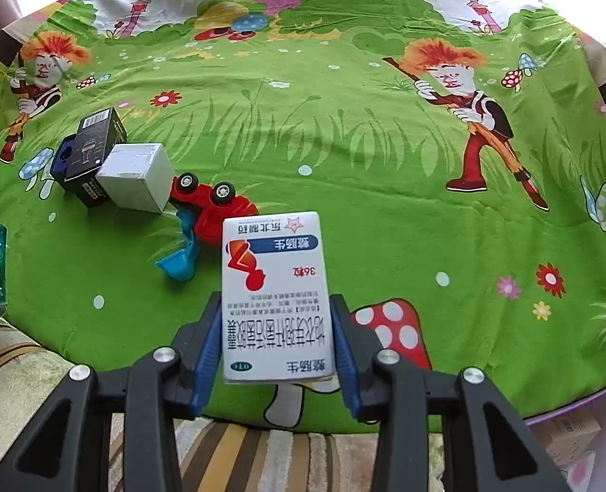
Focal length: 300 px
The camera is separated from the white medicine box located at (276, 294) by 0.11 m.
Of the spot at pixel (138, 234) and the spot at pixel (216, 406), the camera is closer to the spot at pixel (216, 406).
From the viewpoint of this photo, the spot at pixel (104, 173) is 0.16 m away.
